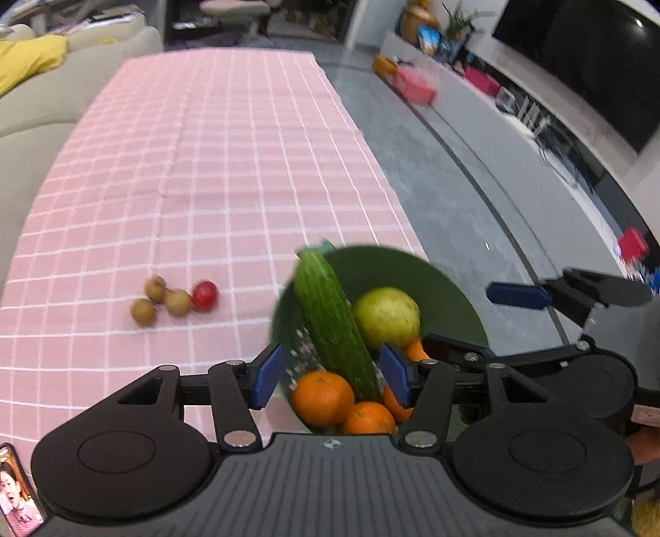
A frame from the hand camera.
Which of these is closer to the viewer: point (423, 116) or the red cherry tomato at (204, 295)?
The red cherry tomato at (204, 295).
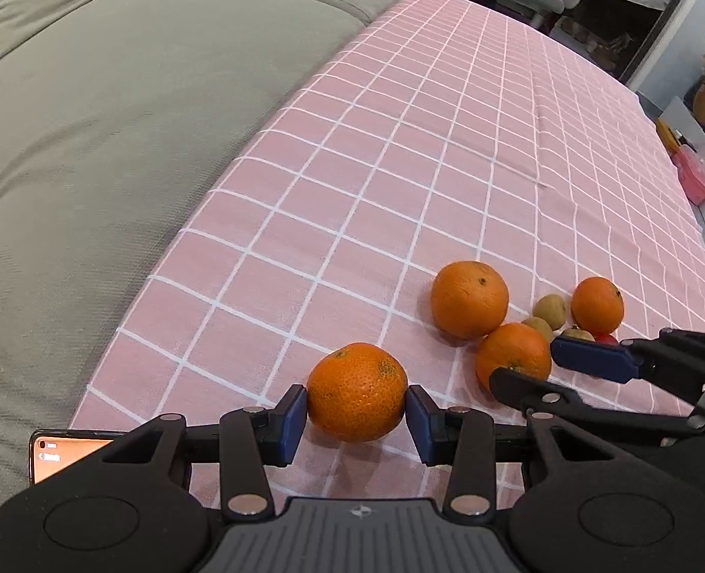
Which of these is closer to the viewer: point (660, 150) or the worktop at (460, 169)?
The worktop at (460, 169).
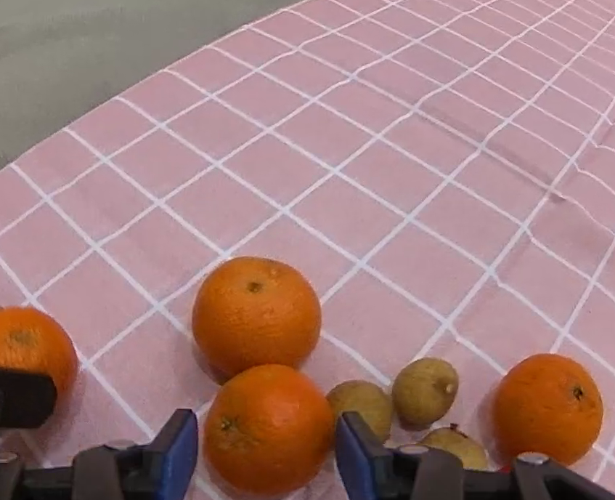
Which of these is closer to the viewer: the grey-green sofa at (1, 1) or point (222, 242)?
Point (222, 242).
